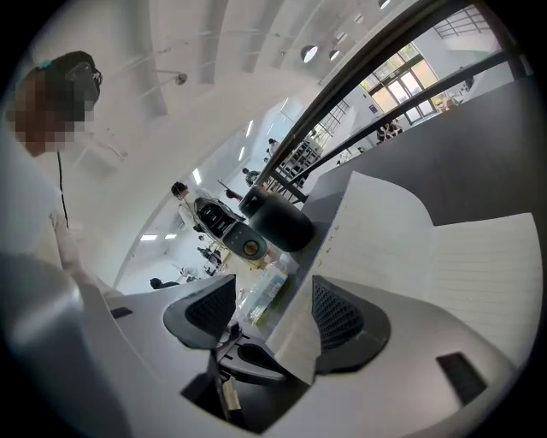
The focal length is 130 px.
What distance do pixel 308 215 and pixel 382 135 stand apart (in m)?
6.662

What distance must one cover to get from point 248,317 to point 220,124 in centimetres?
328.6

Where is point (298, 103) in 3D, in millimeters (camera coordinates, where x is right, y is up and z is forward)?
(852, 4078, 3922)

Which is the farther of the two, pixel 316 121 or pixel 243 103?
pixel 243 103

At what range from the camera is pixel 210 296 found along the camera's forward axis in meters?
0.060

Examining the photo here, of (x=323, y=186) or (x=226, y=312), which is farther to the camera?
(x=323, y=186)

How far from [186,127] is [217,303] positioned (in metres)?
3.223

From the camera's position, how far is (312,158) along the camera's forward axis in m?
4.092

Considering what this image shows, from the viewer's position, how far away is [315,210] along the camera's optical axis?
1.435 feet

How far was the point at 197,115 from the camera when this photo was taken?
214.1 centimetres

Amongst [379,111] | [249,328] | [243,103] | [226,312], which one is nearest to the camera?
[226,312]

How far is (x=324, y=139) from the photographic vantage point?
4267 mm

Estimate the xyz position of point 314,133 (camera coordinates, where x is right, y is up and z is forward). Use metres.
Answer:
(1.458, 3.005, 4.258)

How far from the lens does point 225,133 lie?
2.445m

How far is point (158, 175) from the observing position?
5.929 ft

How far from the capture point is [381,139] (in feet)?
13.476

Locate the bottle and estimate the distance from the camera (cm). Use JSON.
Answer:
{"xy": [264, 291], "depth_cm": 28.3}

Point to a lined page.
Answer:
[486, 266]

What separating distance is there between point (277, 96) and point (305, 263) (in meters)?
4.754
